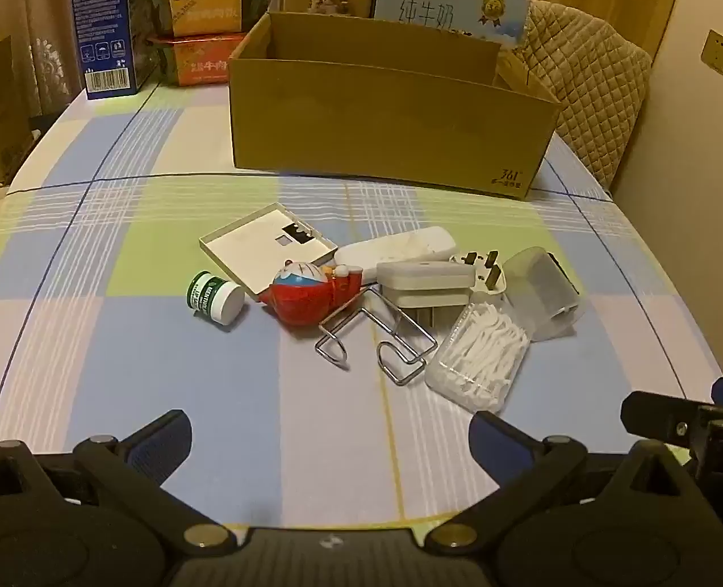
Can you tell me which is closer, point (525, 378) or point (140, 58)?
point (525, 378)

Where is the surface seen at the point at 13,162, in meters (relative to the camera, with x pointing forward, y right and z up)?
(0.908, -1.034, 0.415)

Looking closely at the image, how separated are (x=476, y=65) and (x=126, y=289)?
1.757 ft

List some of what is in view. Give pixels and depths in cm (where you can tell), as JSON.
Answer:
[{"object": "open cardboard box", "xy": [387, 115], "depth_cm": 38.9}, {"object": "white remote", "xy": [398, 248], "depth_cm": 36.1}, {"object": "wire rack", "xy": [398, 337]}, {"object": "flat white tray", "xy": [264, 246], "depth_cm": 36.4}, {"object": "checked tablecloth", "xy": [57, 314], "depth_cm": 28.2}, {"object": "white adapter block", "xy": [423, 282], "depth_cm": 28.8}]

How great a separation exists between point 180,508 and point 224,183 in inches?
15.91

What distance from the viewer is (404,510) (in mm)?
233

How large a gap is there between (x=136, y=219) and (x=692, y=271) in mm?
1100

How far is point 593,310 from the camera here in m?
0.37

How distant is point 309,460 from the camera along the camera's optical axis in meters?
0.25

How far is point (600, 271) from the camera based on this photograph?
41.3 cm

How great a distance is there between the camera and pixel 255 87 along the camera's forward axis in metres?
0.36

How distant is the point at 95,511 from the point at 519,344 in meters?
0.30

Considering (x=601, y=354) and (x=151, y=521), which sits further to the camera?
(x=601, y=354)

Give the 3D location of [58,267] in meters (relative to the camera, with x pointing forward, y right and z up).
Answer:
(0.314, -0.275, 0.027)

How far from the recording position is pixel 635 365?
331 millimetres

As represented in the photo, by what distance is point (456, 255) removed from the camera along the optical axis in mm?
362

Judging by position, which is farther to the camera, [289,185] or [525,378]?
[289,185]

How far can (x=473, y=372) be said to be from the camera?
11.10 inches
